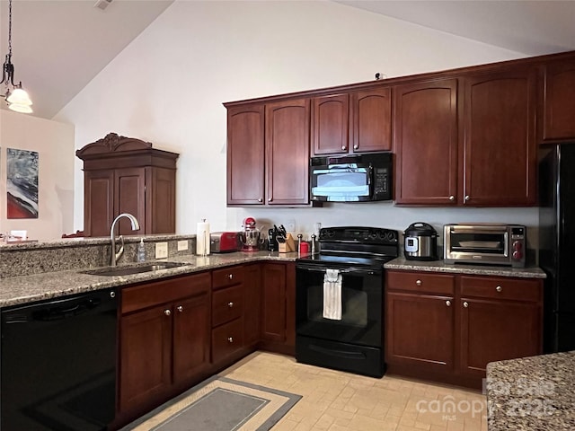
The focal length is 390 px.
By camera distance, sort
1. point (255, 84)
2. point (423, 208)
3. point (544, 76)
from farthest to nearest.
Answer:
point (255, 84)
point (423, 208)
point (544, 76)

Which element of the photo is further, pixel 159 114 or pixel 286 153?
pixel 159 114

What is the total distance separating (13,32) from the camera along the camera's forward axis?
4418mm

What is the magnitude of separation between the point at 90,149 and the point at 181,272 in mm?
3266

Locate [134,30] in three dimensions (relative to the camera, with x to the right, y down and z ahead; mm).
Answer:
(-2059, -2494, 5207)

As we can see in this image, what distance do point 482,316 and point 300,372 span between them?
1.47 metres

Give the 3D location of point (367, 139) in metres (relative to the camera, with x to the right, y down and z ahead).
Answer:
(0.71, -0.67, 3.43)

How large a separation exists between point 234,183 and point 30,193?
10.3ft

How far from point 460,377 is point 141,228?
3684 millimetres

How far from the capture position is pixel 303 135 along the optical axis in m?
3.72

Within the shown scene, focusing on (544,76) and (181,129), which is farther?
(181,129)

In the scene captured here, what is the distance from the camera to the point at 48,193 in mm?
5438

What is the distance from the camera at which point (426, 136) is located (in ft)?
10.5

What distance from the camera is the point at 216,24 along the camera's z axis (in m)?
4.67

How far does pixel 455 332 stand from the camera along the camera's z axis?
286 cm

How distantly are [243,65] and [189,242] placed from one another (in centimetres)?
223

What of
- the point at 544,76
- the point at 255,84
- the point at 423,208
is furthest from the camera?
the point at 255,84

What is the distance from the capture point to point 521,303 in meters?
2.67

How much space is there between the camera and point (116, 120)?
552 centimetres

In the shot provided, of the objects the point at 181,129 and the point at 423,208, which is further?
the point at 181,129

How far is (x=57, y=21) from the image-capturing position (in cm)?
455

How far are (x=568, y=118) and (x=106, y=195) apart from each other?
486 cm

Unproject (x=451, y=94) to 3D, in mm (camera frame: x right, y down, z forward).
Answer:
(1321, -974, 3121)
